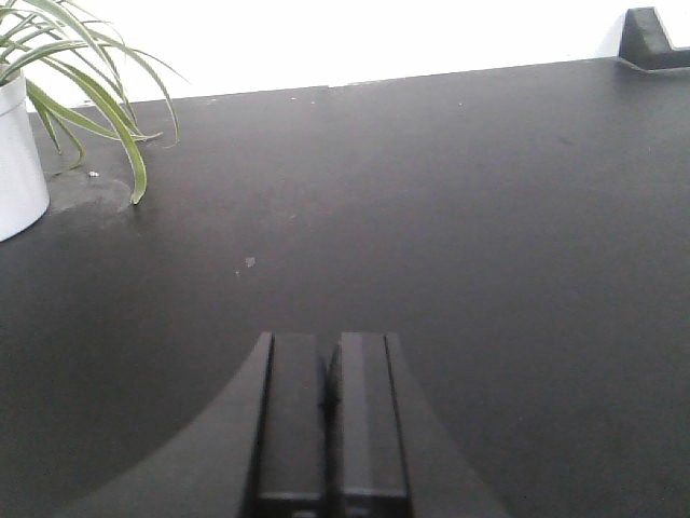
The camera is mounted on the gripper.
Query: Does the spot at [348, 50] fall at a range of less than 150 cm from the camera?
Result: yep
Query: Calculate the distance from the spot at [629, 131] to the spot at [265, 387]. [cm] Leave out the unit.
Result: 59.3
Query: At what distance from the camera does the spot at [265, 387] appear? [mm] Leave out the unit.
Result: 98
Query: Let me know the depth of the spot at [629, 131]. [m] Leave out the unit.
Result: 0.572
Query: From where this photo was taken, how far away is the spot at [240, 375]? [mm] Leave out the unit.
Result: 102
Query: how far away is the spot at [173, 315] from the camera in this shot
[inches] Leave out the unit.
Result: 14.7
